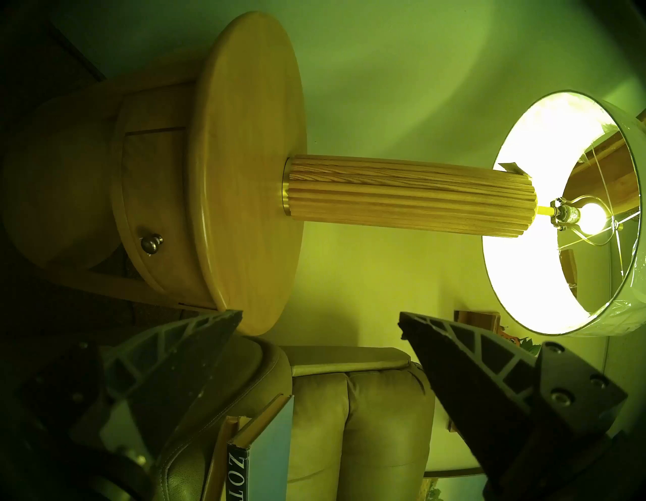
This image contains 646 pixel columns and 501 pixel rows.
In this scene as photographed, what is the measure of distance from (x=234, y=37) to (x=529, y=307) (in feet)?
2.265

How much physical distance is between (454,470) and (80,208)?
1821 millimetres

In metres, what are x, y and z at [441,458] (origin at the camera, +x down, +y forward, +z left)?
(1.058, 1.039, -0.610)

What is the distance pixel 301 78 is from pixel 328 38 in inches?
5.46

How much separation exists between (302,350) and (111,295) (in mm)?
566

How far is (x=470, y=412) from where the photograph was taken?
65mm

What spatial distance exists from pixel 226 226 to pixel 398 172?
0.284 metres

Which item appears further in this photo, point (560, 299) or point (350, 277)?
point (350, 277)

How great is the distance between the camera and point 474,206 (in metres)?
0.369

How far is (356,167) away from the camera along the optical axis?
39.5 cm

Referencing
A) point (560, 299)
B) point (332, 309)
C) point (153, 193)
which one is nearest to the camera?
point (153, 193)

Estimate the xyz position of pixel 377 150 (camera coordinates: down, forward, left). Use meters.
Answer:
(-0.372, 0.910, -0.213)

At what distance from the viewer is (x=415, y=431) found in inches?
25.42

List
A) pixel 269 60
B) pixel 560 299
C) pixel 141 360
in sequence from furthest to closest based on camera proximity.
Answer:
pixel 560 299 → pixel 269 60 → pixel 141 360

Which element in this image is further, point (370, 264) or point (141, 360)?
point (370, 264)

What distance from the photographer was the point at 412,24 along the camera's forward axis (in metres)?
0.409

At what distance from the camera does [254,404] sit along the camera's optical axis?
1.187 ft

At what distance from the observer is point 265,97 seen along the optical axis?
289mm

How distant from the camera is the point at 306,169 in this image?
40.3 centimetres

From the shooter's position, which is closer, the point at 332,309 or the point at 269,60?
the point at 269,60

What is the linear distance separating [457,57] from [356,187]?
42.1 cm

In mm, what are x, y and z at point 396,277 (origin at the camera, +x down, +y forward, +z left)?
(144, 1218, -380)

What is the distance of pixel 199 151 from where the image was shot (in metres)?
0.178
